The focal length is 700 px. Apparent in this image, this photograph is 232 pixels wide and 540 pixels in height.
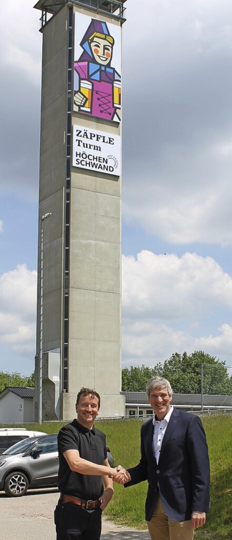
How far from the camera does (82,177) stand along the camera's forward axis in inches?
2249

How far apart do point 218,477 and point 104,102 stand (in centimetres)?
4889

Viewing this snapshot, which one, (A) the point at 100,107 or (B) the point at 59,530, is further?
(A) the point at 100,107

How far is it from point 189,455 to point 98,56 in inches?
2271

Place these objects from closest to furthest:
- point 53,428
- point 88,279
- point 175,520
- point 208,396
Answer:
point 175,520, point 53,428, point 208,396, point 88,279

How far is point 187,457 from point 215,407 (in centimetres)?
4070

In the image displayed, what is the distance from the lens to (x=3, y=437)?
2175 cm

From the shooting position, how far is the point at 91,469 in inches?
218

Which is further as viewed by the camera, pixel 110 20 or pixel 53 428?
pixel 110 20

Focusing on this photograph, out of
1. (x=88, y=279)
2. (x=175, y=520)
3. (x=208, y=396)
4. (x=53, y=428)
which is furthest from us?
(x=88, y=279)

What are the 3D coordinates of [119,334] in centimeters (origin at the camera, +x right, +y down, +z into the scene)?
(31, 528, 5744)

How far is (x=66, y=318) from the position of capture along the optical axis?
55156 millimetres

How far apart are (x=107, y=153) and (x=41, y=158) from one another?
20.8 ft

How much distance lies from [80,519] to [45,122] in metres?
58.1

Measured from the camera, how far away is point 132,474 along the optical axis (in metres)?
6.23

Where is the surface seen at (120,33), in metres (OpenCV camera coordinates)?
(0.37, -21.04, 62.38)

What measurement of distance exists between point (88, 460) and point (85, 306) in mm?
49796

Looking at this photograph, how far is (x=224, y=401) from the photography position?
153 ft

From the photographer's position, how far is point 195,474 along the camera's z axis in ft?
18.3

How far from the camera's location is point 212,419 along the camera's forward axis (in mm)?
23609

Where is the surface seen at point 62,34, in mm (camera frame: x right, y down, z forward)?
(-4605, -20264, 60438)

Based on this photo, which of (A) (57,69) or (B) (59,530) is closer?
(B) (59,530)

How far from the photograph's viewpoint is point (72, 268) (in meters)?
55.5
